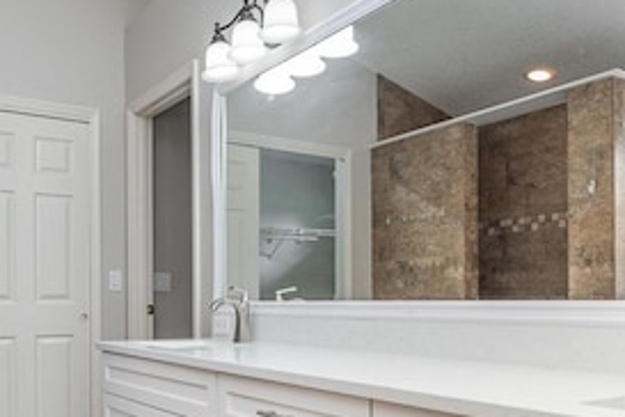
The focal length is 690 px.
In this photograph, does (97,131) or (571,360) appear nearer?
(571,360)

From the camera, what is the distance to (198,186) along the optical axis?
326 centimetres

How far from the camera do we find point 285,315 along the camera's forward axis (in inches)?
105

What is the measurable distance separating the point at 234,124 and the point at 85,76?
1.40 metres

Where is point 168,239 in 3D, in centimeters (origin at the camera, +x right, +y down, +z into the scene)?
(-90, 20, 415)

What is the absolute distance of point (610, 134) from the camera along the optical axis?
164cm

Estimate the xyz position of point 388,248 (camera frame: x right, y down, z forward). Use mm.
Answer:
(228, 134, 2201)

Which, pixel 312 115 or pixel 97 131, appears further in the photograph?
pixel 97 131

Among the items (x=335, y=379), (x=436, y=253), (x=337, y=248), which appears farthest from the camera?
(x=337, y=248)

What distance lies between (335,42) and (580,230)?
1.14 metres

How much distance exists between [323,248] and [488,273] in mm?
744

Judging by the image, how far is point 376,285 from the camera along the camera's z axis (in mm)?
2246

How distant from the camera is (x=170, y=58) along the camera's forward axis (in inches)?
141

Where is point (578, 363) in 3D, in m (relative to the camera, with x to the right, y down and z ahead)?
(0.62, 0.37, 1.67)

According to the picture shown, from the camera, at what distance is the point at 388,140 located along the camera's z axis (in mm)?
2228

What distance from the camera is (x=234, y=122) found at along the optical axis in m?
3.03

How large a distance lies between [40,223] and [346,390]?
2.77m

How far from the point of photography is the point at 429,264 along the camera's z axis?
6.77 feet

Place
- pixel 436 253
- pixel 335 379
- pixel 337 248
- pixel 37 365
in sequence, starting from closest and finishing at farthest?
pixel 335 379, pixel 436 253, pixel 337 248, pixel 37 365

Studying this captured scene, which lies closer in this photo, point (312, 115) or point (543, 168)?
point (543, 168)

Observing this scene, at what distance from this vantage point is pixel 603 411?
1085 millimetres

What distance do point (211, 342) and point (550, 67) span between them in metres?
1.66

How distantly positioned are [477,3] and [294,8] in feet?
2.52
